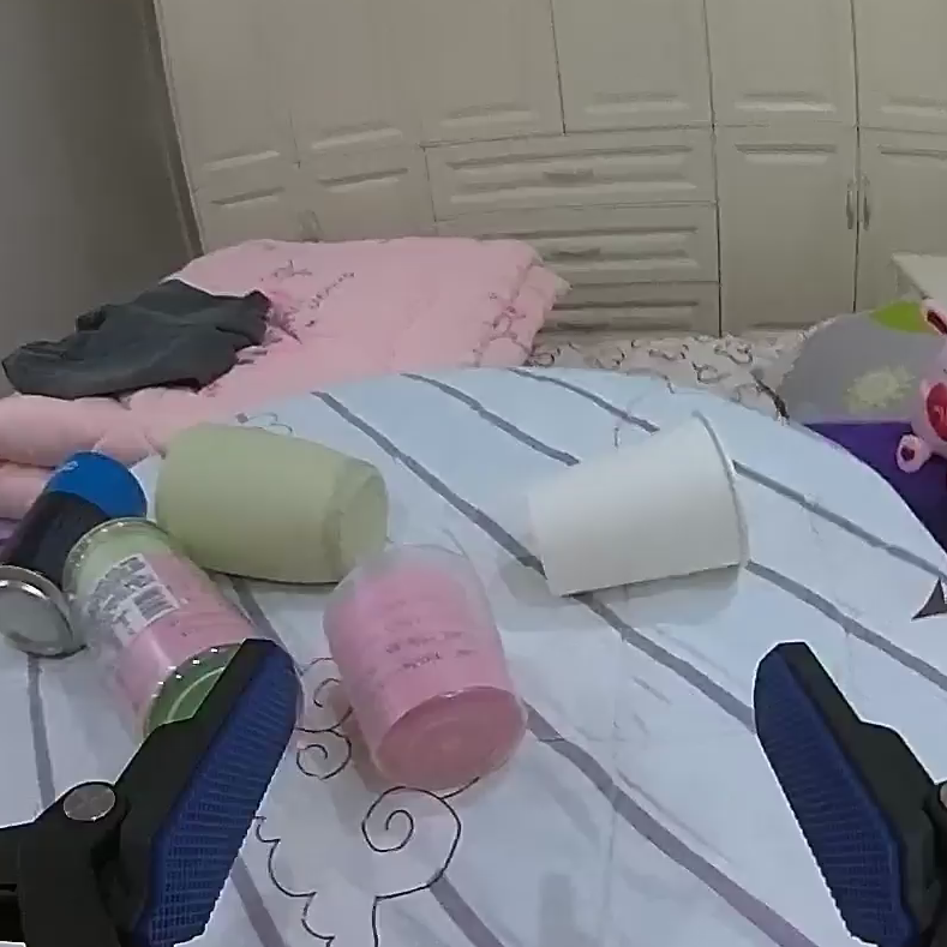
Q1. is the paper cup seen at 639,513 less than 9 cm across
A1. Yes

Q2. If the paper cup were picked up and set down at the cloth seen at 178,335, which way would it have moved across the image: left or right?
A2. Left

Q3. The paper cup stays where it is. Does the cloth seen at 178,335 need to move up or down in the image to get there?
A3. Down

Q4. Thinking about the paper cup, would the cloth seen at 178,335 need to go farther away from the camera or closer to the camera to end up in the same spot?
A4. Closer

